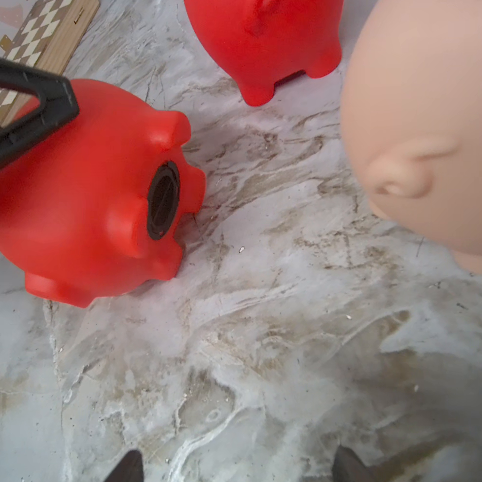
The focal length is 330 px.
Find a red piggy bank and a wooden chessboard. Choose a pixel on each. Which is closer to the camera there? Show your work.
Red piggy bank: at (266, 33), depth: about 18.8 cm
Wooden chessboard: at (52, 29), depth: about 41.9 cm
Comparison: 18.8 < 41.9
Closer to the camera: red piggy bank
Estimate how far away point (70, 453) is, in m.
0.21
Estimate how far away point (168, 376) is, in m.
0.20
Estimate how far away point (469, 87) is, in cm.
8.2
